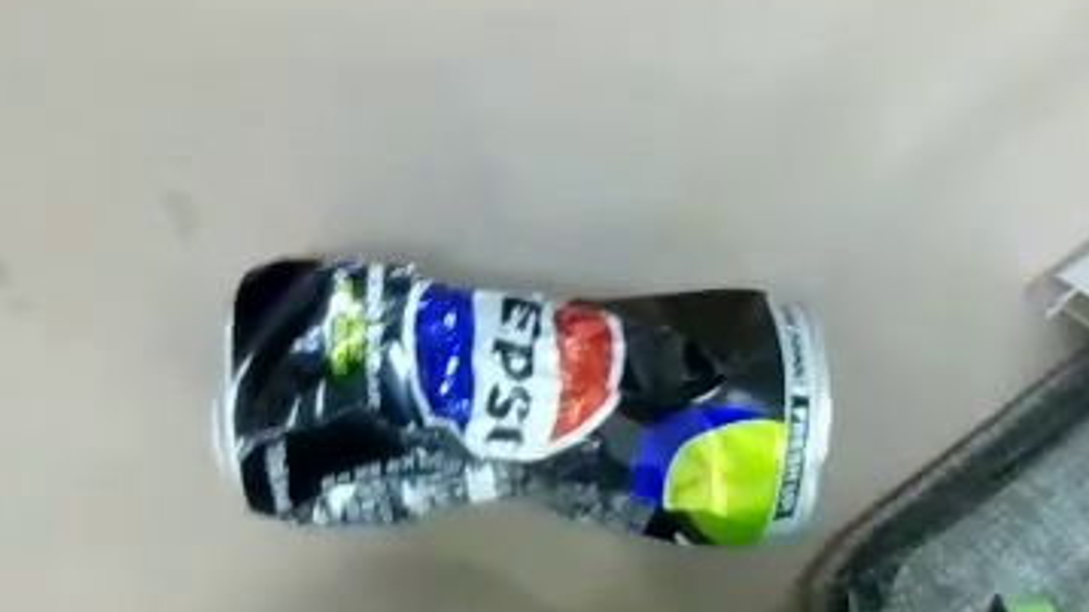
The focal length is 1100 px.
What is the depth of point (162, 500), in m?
0.293
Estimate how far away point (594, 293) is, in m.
0.273
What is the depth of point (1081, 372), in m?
0.253
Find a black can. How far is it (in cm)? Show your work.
Location: (527, 406)
Edges: (224, 386), (829, 418)
Size in pixels = √((829 - 224)² + (418 - 386)²) = 606 px
Physical size ≈ 12.5 cm
Distance from the camera = focal length · physical size / size in pixels = 1100 · 12.5 / 606 = 22.7 cm
